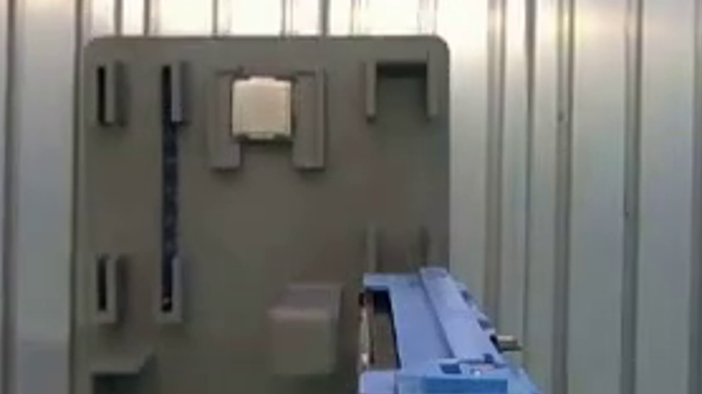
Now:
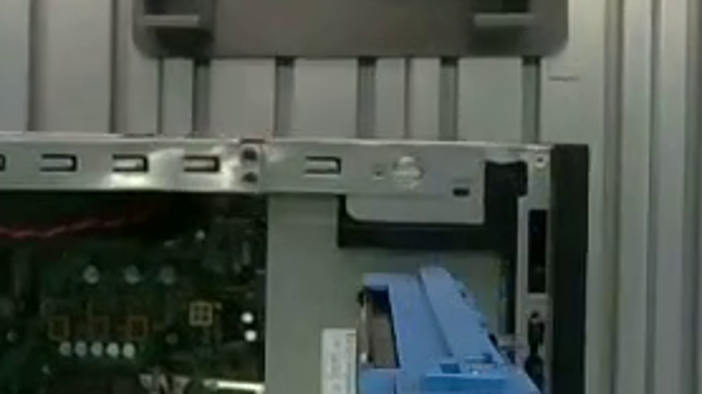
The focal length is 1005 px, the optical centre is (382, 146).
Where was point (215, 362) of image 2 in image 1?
out of view
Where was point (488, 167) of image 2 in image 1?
out of view
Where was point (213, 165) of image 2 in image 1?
out of view
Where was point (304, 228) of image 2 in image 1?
out of view
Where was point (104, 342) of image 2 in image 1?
out of view
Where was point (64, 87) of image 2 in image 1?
out of view
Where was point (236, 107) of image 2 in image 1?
out of view
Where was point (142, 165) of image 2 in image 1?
out of view
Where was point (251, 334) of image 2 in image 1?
out of view
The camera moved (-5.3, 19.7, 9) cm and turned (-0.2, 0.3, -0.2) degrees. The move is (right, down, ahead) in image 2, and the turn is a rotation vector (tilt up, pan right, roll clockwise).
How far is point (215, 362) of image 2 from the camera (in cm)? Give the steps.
Match in image 1: out of view, so can't triangulate
Depth ≈ 46.7 cm
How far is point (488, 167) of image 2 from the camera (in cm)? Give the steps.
Match in image 1: out of view, so can't triangulate
Depth ≈ 31.4 cm
